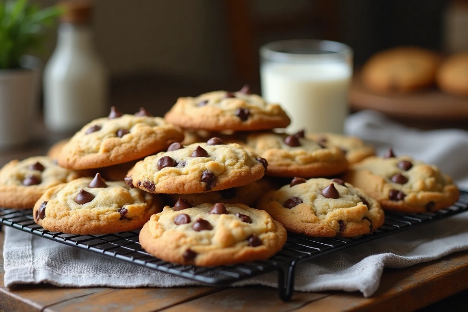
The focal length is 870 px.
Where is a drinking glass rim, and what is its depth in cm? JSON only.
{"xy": [310, 57], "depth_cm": 73.8}
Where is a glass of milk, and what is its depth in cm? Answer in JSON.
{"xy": [308, 82], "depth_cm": 73.0}
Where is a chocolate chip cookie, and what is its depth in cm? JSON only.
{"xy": [211, 234], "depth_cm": 50.4}
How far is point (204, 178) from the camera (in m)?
0.523
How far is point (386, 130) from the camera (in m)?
0.792
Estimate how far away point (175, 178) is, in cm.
52.5
